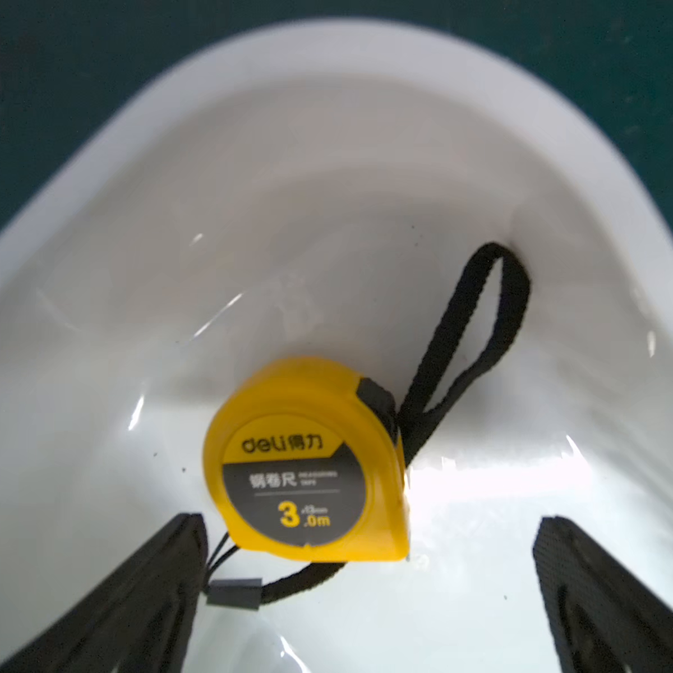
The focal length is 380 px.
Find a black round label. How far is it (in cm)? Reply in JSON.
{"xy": [300, 498], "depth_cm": 10.2}
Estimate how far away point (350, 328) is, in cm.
11.5
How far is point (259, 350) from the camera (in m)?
0.120
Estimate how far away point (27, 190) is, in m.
0.122
